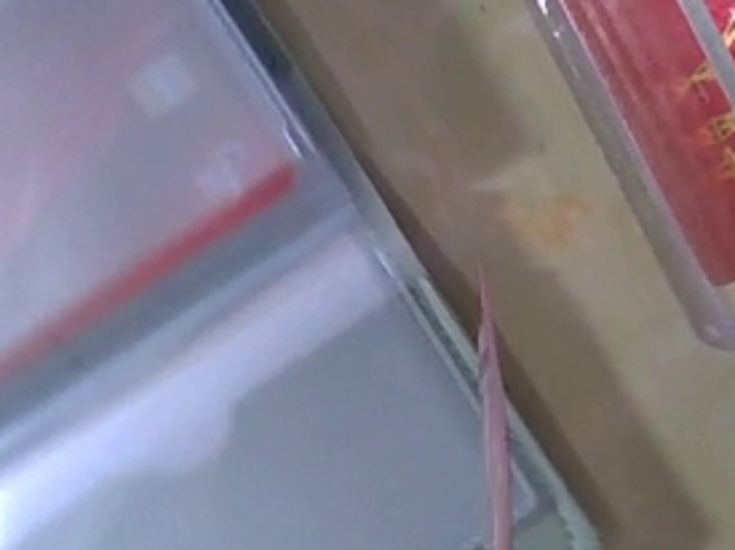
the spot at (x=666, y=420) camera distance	18.0 centimeters
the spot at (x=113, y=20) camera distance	18.2 centimeters
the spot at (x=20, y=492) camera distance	19.2 centimeters
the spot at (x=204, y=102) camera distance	18.0 centimeters
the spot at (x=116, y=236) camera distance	18.4 centimeters
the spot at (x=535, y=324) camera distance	18.4 centimeters
